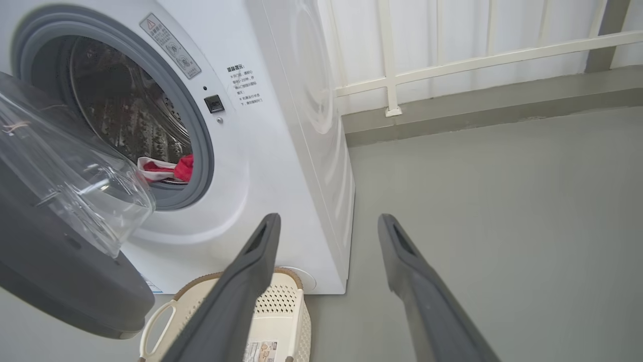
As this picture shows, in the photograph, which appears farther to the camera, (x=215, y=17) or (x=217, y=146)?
(x=217, y=146)

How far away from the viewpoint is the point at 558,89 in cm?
96.7

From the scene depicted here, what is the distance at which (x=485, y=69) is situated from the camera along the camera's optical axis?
112.1 cm

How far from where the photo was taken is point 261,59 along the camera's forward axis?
287mm

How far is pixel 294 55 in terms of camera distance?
0.387m

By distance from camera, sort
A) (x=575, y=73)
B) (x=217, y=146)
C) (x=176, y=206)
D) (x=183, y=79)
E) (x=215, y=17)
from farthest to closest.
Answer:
(x=575, y=73) > (x=176, y=206) > (x=217, y=146) > (x=183, y=79) > (x=215, y=17)

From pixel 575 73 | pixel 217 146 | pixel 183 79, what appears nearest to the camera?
pixel 183 79

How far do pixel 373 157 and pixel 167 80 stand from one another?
840mm

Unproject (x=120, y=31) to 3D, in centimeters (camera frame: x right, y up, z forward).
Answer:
(-25.9, 19.4, 30.5)

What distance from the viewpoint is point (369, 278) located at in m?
0.597

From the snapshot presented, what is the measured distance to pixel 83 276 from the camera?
0.679 feet

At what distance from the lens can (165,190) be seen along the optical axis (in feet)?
1.714

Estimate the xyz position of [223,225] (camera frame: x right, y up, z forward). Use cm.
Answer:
(-19.4, -8.8, 48.9)

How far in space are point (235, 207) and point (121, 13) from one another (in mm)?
319

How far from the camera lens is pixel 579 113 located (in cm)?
90.6

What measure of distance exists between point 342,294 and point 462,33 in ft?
3.679

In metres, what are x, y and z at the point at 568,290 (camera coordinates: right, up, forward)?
(0.477, -0.210, 0.454)

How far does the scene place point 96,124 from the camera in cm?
50.8

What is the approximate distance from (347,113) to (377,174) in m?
0.488

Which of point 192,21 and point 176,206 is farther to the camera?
point 176,206

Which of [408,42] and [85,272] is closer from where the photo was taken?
[85,272]

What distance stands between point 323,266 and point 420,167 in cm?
58.8

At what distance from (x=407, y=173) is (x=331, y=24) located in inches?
28.21
